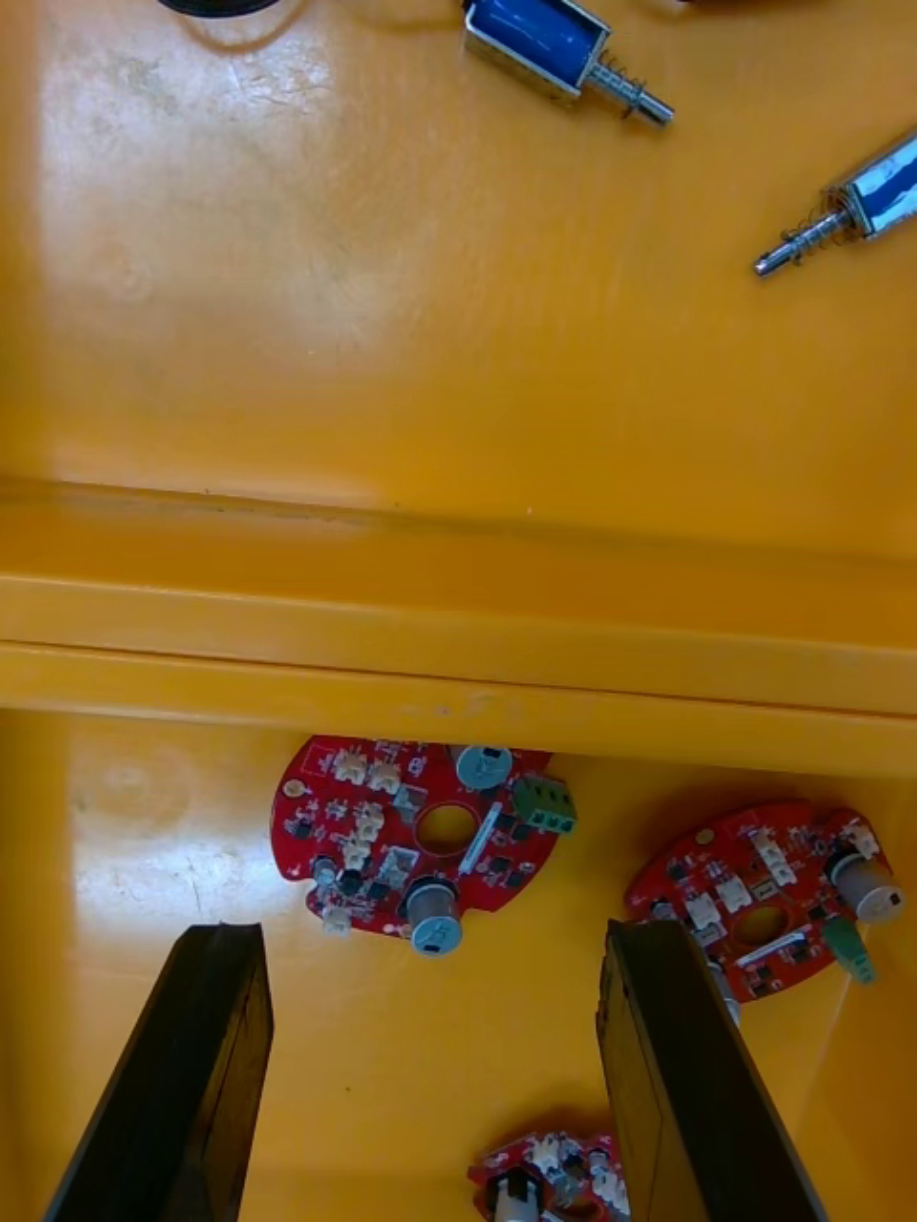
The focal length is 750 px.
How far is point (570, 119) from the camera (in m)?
0.18
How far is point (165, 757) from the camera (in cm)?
23.5
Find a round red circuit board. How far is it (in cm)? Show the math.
Position in the image: (339, 804)
Edge pixels: (271, 829), (551, 849)
Span in pixels = √((551 - 271)² + (849 - 829)²) = 281 px
Real span ≈ 8.9 cm
Distance = focal length × real span / span in pixels = 750 × 8.9 / 281 = 23.8 cm
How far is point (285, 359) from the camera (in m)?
0.20
